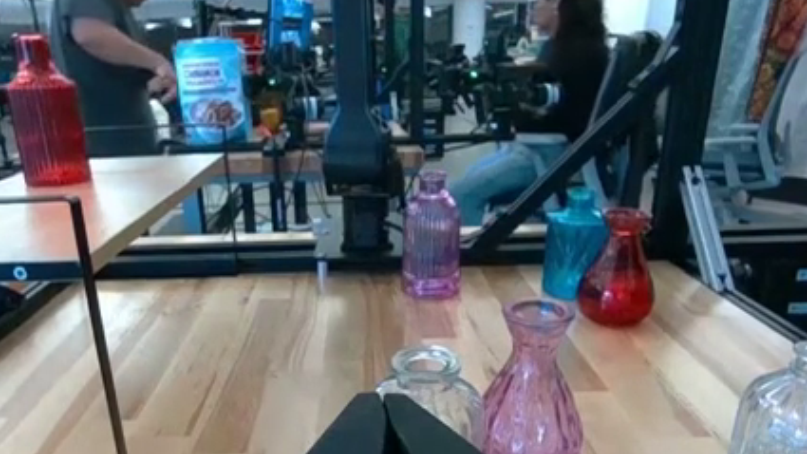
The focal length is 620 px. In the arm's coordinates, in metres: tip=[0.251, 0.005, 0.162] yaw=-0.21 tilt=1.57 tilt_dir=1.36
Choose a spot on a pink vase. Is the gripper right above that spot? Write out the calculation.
Pink vase: pixel (532, 422)
Going straight down, the gripper lands: below the image
Gap right in the image ≈ 0.093 m
Gap up in the image ≈ 0.203 m
Image right, in the arm's axes = (cos(yaw), sin(yaw)) = (cos(-0.21), sin(-0.21)) = (0.978, -0.208)
Image up, in the arm's axes = (-sin(yaw), cos(yaw)) = (0.208, 0.978)
Move = gap right × image right + gap up × image up = 0.093 × (0.978, -0.208) + 0.203 × (0.208, 0.978) = (0.133, 0.179) m
Goal = tip + move = (0.251, 0.005) + (0.133, 0.179) = (0.384, 0.184) m
Length of the move = √(0.133² + 0.179²) = 0.223 m
Lined up (within 0.02 m)? 0.223 ≥ 0.02, so no
